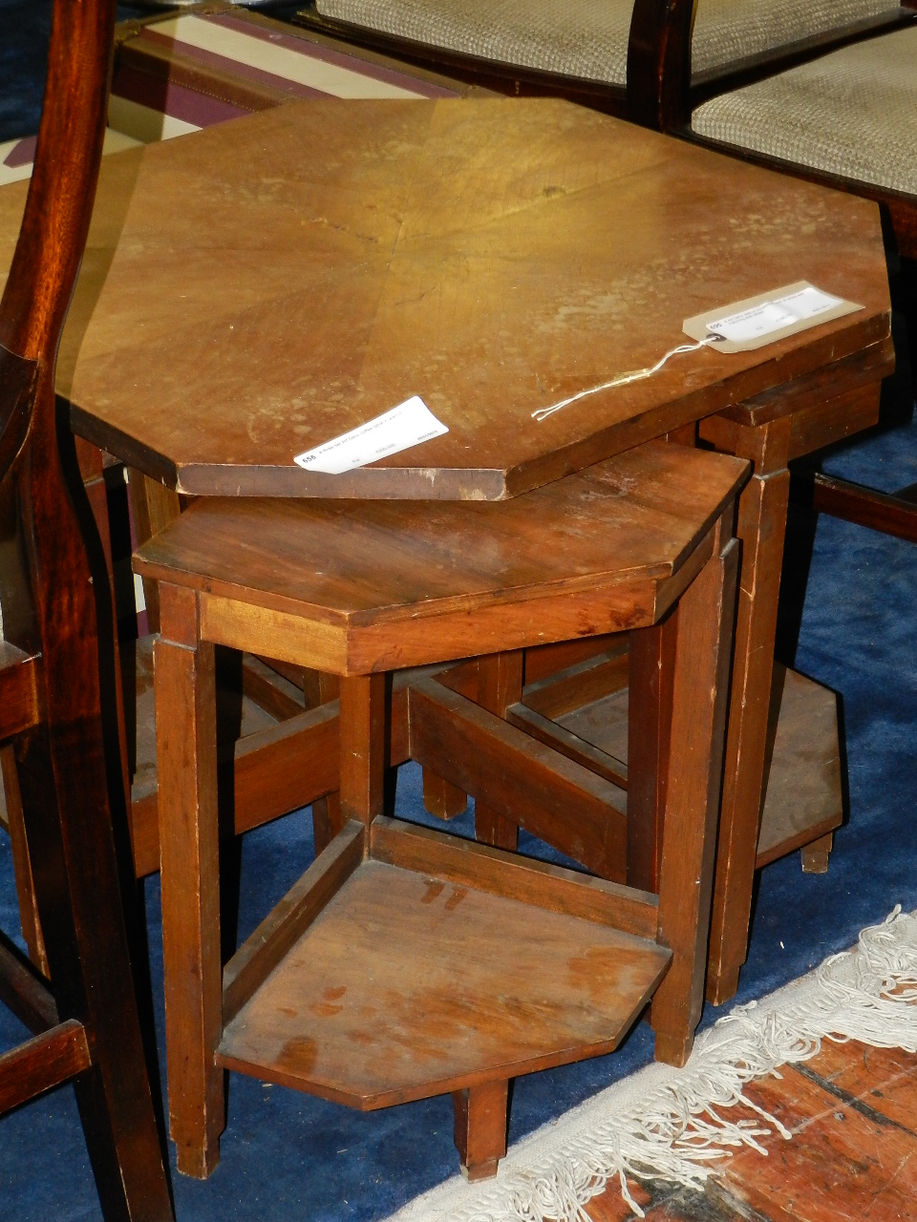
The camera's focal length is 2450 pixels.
**distance from camera to the auction tag at [768, 317]? I need it in m. Roughly is fine. Just the number.**
1.5

**quick q: the wooden shelf under table at [433, 969] under 0.7 meters from the cam? Write 1 for yes and 0 for no.**
0

**Check which of point [500, 142] and point [797, 370] is farther from the camera.**
point [500, 142]

**Can you tell if the tapered table leg at [188, 881] is more than 1 meter away from the camera? Write 1 for yes and 0 for no.**
1

